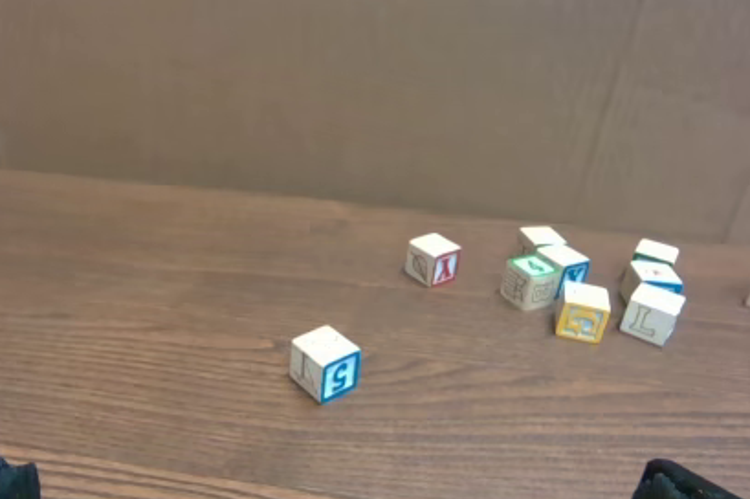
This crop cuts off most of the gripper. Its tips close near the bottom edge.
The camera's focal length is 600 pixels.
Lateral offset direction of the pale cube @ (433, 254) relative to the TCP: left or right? Right.
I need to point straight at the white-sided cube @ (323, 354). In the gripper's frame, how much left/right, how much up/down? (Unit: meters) Right: 0.007 m, down: 0.119 m.
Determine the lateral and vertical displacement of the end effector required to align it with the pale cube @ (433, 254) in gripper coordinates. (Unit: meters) Right: 0.095 m, down: 0.114 m.
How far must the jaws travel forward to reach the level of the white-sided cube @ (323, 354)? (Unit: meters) Approximately 0.223 m.
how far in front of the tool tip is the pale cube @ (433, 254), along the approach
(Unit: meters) Approximately 0.358 m.
